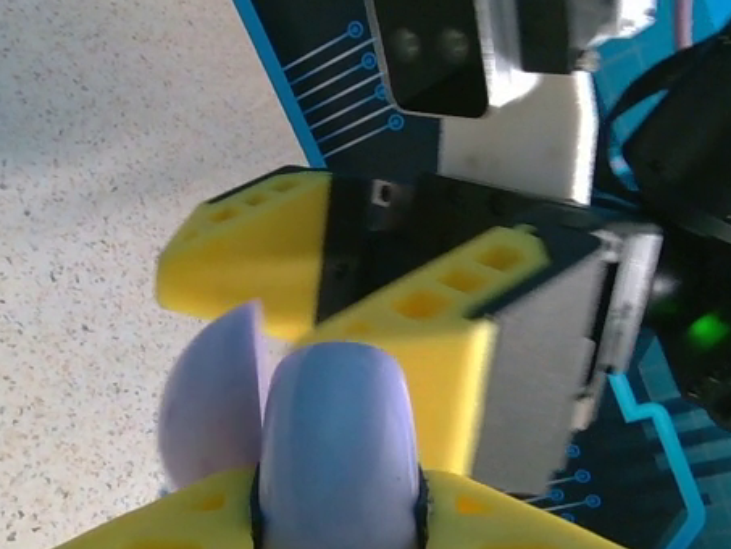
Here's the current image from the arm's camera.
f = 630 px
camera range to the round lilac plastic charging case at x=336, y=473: 72 mm
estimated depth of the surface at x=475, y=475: 129 mm
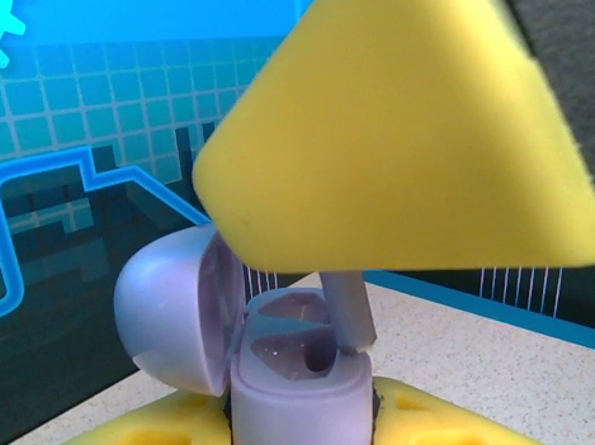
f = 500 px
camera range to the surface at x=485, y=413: 528 mm
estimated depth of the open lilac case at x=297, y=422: 63 mm
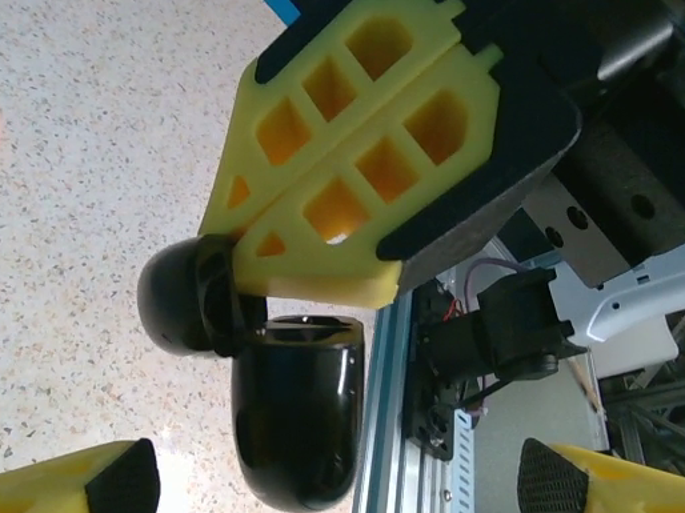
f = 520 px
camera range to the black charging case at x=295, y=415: 76 mm
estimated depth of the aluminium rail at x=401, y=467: 429 mm
